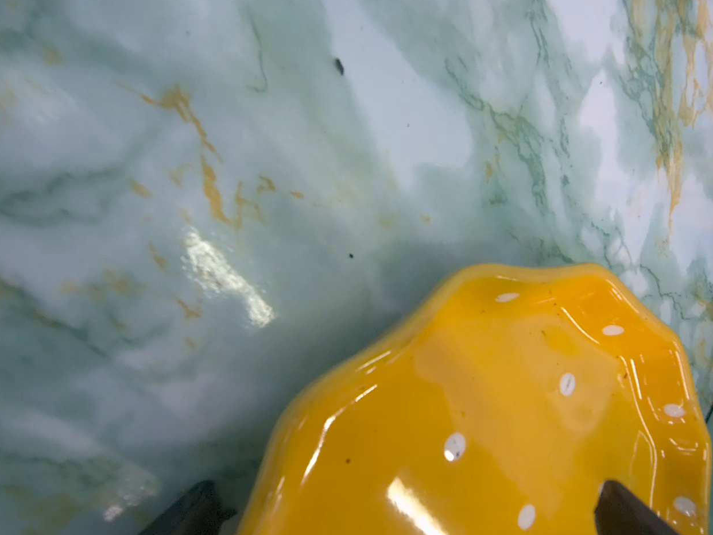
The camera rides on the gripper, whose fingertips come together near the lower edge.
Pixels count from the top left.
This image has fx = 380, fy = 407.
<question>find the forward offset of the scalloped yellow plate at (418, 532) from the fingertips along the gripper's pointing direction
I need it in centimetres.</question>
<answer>about 1.0 cm</answer>
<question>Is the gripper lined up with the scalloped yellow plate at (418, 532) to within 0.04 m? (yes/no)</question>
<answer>yes</answer>
